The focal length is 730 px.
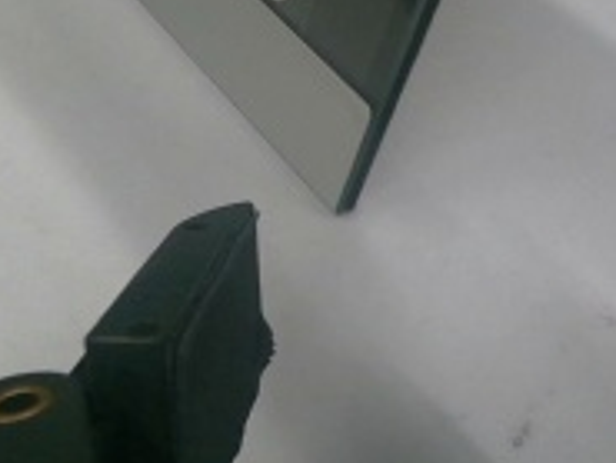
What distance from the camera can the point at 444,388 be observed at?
135mm

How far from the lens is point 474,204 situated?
6.27 inches

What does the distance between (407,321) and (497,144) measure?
5.4cm

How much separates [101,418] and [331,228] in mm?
88

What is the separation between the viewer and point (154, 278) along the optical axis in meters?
0.080

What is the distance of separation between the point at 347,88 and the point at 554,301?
0.061m

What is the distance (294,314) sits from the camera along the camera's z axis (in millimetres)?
142

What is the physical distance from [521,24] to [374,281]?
0.095m

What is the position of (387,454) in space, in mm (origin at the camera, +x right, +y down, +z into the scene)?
(14, 39, 127)

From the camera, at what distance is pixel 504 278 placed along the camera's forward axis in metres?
0.149

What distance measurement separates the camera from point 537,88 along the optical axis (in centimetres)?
18.2

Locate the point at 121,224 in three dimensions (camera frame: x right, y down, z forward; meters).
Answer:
(-0.037, -0.002, 0.151)

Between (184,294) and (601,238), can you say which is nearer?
(184,294)

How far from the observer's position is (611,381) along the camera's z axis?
0.137 metres

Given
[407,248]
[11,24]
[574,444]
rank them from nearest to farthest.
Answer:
[574,444], [407,248], [11,24]

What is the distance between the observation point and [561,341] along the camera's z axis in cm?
14.1

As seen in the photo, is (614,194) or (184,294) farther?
(614,194)

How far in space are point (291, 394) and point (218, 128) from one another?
0.065 meters

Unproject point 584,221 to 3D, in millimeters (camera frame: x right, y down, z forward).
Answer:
(63, -2, 159)

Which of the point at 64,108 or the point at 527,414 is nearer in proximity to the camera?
the point at 527,414

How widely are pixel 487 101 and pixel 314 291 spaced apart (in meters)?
0.071

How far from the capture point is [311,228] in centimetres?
15.3

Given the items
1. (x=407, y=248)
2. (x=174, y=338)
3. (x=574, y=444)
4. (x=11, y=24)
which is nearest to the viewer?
(x=174, y=338)
